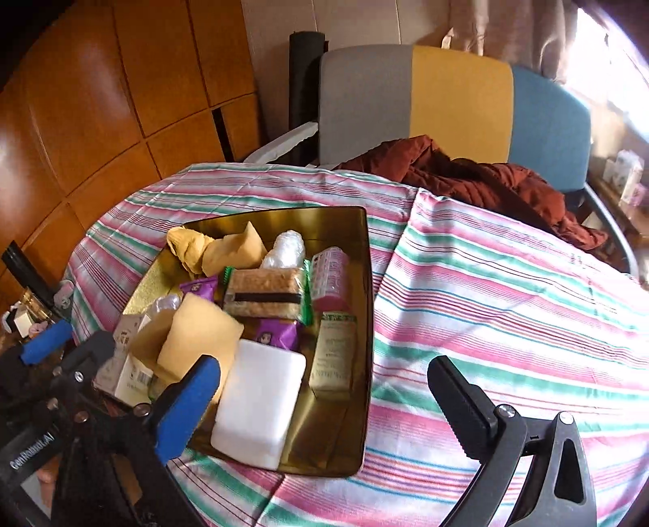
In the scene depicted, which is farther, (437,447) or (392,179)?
(392,179)

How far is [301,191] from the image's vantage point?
431 mm

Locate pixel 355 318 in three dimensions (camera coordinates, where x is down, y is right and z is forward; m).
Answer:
(0.030, 0.029, 0.216)

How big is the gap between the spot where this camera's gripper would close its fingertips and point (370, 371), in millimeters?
48

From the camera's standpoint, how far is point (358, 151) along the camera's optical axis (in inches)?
35.31

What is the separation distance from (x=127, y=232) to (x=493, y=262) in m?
0.752

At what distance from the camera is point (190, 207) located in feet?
1.585

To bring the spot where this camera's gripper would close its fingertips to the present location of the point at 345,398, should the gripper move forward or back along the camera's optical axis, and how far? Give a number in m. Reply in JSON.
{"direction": "forward", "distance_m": 0.054}

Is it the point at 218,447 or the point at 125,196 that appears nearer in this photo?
the point at 218,447

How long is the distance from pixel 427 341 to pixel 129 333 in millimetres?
306

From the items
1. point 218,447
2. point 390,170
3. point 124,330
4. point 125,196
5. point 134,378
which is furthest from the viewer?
point 125,196

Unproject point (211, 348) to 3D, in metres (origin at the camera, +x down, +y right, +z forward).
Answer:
(0.048, -0.083, 0.168)

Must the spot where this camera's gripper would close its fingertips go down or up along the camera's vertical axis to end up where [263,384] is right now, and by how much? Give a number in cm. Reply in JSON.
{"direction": "down", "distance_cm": 3.5}

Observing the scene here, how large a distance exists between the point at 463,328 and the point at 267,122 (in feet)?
4.956

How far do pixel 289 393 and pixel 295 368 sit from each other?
0.019m

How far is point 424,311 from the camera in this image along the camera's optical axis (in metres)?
0.250

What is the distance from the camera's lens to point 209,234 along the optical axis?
13.41 inches

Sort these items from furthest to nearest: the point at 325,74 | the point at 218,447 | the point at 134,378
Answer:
the point at 325,74 → the point at 134,378 → the point at 218,447

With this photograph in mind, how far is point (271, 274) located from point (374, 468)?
0.203 metres

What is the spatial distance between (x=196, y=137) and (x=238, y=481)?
4.024 feet

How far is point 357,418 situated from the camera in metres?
0.186

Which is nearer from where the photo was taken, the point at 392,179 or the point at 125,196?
the point at 392,179

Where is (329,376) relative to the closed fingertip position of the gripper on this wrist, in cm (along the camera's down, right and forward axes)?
(3.3, 0.4, 4.9)

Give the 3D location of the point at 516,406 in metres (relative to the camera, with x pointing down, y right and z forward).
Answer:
(0.117, 0.185, 0.162)

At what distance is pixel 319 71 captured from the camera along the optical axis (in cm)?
75.1

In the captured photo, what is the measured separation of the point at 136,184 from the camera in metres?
0.711

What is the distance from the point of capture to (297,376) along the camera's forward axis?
172mm
